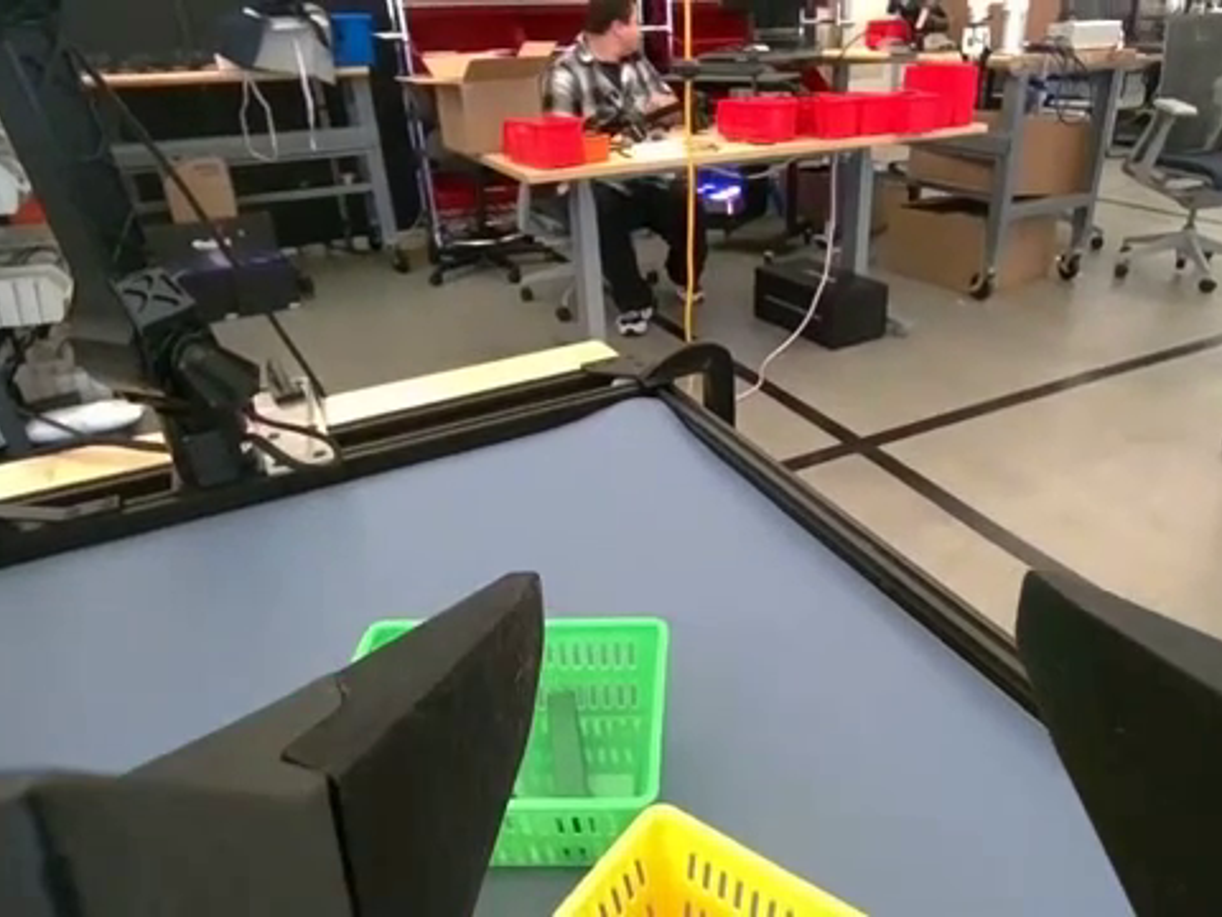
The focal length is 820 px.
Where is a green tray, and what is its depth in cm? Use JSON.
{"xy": [604, 650], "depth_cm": 41.0}
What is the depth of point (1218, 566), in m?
1.844
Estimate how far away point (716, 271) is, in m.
3.854
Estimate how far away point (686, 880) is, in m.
0.313
